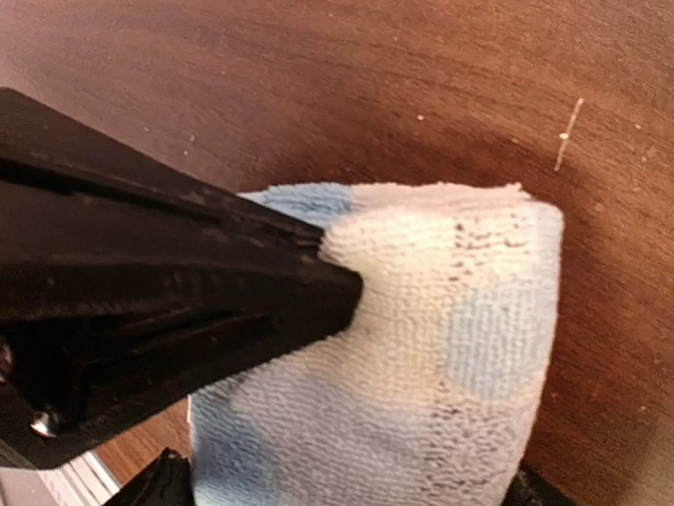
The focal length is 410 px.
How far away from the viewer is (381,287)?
69 millimetres

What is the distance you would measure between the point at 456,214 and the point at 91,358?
7.2 centimetres

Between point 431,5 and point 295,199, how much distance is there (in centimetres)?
6.2

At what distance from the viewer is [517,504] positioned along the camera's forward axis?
0.067 metres

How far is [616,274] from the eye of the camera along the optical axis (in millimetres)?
77

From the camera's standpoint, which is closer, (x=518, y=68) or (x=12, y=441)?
(x=12, y=441)

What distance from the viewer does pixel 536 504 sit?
0.062 meters

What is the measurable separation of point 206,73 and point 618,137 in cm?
12.5

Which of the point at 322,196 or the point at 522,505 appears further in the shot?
the point at 322,196

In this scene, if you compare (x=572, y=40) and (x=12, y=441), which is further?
(x=572, y=40)

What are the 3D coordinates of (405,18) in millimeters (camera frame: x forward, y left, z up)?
(94, -18, 61)

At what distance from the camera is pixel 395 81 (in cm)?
9.7

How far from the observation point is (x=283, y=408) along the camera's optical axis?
76 mm

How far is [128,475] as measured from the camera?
0.592 feet

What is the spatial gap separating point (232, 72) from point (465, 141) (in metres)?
0.077

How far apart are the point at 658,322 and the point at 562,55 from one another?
6.5 centimetres

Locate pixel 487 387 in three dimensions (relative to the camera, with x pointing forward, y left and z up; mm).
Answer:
(63, -25, -23)

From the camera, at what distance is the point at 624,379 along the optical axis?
3.02 inches

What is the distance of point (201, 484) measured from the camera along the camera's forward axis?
8.3cm

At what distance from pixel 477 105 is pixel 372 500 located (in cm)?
8.8

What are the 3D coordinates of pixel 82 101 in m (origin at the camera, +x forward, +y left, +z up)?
(0.168, 0.126, 0.076)
